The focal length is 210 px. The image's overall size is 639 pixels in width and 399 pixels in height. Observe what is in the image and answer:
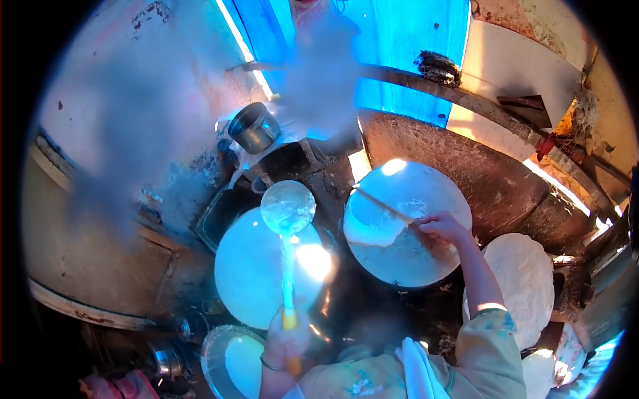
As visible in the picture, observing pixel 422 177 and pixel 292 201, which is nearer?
pixel 292 201

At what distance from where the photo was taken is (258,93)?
35.72 inches

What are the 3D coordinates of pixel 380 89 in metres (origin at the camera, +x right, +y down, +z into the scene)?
(0.167, -0.438, 0.623)

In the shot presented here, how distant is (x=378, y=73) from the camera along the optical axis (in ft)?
1.645

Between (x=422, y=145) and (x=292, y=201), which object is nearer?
(x=292, y=201)

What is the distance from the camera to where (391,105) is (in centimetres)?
66.9

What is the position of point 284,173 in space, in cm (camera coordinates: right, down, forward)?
(-17.5, -13.7, 70.2)

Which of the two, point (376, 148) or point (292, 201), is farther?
point (376, 148)

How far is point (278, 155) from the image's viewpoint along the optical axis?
26.93 inches

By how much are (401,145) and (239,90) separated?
0.828m

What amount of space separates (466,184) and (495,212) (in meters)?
0.210

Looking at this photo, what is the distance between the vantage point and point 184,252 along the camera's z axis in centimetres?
95.0

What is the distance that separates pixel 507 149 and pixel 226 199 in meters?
1.240

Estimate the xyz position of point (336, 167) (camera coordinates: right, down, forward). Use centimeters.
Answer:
(1.0, -17.3, 77.1)

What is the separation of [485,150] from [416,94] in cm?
29.6

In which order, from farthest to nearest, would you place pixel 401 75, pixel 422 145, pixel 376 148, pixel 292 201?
1. pixel 376 148
2. pixel 422 145
3. pixel 401 75
4. pixel 292 201

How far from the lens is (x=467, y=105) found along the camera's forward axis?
1.335 ft

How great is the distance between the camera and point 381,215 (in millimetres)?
540

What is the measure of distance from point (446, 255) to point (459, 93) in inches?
17.16

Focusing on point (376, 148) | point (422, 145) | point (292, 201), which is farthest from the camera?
point (376, 148)

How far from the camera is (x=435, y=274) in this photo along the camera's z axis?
0.464 metres

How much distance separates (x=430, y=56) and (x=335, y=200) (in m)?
0.669

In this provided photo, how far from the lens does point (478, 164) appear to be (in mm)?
594
